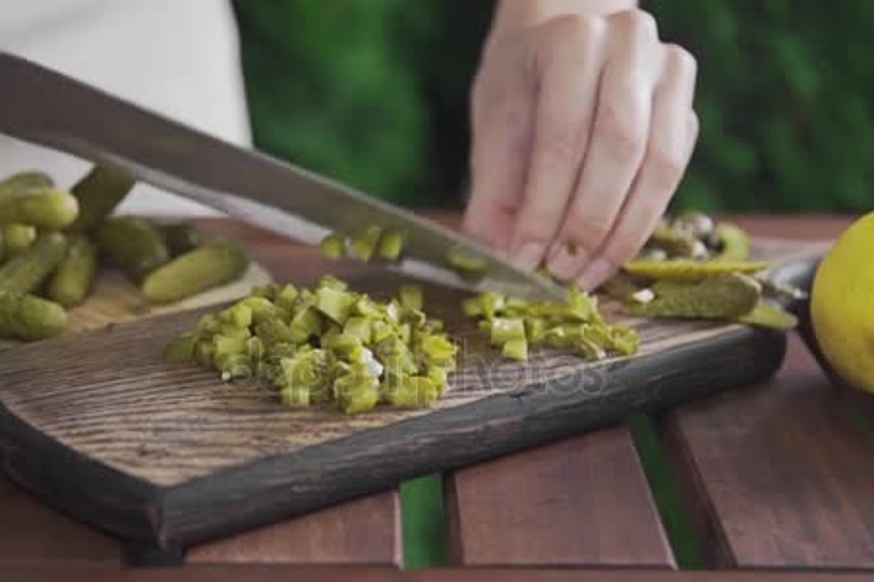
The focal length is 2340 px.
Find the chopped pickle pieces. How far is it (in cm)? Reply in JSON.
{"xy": [327, 347], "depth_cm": 74.9}
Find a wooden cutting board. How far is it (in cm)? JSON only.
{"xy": [312, 461], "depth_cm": 69.9}
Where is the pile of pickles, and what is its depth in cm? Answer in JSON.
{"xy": [66, 252], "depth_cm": 89.5}
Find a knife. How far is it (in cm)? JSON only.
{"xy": [182, 155], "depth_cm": 84.9}
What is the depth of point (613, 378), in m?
0.770
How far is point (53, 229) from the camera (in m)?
0.892
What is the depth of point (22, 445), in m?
0.707
